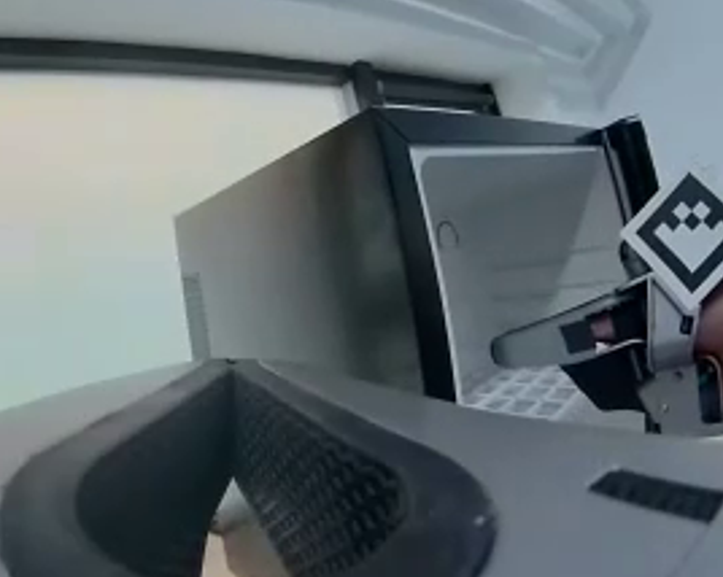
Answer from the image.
range to the spot at pixel (527,125) (cm) ... 32
depth of the spot at pixel (249,22) (cm) ... 90
estimated depth of the spot at pixel (427,473) (cm) ... 8
spatial distance the spot at pixel (427,473) to the spot at pixel (152,14) (cm) ... 105
the spot at pixel (152,14) distance from viewpoint (cm) ... 73
distance from camera to the spot at pixel (263,122) (cm) ... 113
lens-to-spot at pixel (538,79) distance (cm) ... 190
range to the spot at pixel (530,36) (cm) ... 193
